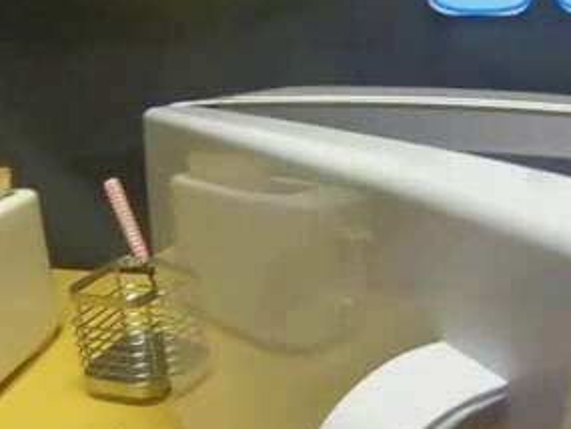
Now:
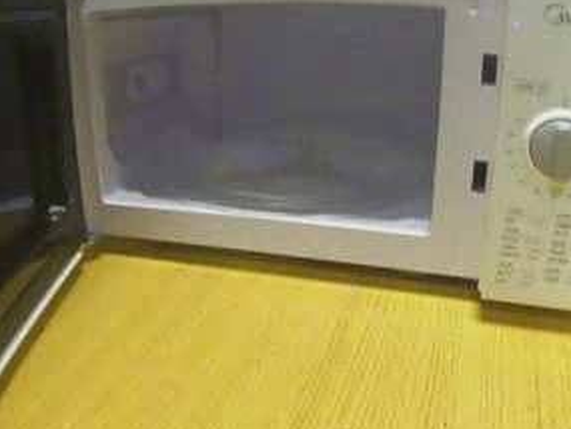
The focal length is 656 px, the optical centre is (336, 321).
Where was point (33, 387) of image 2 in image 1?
out of view
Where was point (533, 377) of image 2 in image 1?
out of view
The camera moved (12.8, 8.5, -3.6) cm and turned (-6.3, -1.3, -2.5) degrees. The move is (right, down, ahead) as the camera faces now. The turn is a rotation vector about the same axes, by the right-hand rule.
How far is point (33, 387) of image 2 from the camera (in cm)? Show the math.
In image 1: out of view, so can't triangulate
Depth ≈ 36.1 cm
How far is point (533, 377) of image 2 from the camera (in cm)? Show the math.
In image 1: out of view, so can't triangulate
Depth ≈ 37.3 cm
